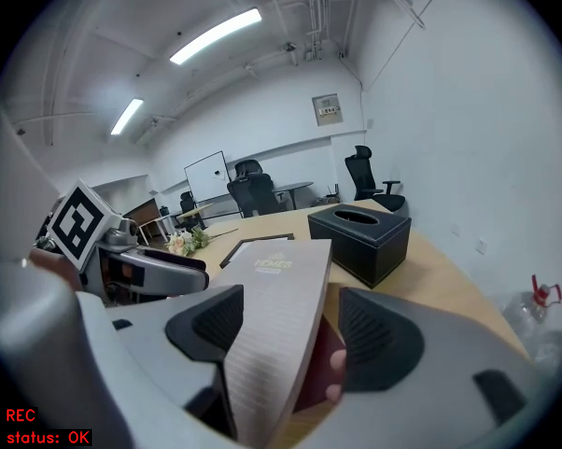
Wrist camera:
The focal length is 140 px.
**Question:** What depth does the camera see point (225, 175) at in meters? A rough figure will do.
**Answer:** 2.7m

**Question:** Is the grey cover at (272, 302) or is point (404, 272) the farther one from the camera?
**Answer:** point (404, 272)

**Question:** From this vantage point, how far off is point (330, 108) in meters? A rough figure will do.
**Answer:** 1.9m

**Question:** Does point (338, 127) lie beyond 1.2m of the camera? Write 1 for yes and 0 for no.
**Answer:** 1

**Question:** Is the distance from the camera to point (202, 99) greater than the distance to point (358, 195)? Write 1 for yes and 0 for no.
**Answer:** 1

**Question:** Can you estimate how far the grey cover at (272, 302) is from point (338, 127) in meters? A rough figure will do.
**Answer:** 2.8m

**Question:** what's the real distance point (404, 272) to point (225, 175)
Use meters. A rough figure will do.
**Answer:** 3.0m

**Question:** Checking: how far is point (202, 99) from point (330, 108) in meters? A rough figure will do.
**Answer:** 2.7m

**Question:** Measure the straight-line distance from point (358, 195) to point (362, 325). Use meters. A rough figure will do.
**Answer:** 1.8m

